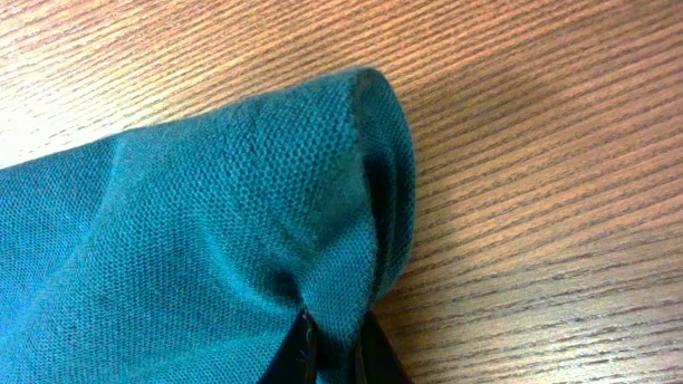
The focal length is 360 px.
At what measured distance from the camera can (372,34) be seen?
9.8 cm

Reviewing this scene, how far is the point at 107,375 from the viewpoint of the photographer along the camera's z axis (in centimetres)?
11.1

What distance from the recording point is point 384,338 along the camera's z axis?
0.074 m

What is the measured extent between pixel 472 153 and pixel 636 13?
50mm

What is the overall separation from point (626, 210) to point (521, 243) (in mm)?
26

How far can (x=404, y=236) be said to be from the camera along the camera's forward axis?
0.304 ft

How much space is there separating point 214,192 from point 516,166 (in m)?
0.075

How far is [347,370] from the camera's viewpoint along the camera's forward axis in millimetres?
80

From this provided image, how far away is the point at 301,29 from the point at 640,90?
8.8cm

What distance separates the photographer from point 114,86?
114mm

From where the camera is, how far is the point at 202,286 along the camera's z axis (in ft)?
0.321

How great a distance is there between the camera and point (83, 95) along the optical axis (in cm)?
11.6

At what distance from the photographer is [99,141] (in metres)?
0.110

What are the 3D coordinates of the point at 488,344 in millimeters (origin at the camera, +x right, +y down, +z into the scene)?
(39, 40, 95)

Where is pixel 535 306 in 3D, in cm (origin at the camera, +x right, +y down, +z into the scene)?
(5.0, 3.0, 9.3)

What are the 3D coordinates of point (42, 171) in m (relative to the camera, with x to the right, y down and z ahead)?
(-0.089, -0.006, 0.107)

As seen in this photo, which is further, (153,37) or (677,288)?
(153,37)

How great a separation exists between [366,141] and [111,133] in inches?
3.39

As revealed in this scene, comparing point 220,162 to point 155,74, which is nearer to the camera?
point 220,162
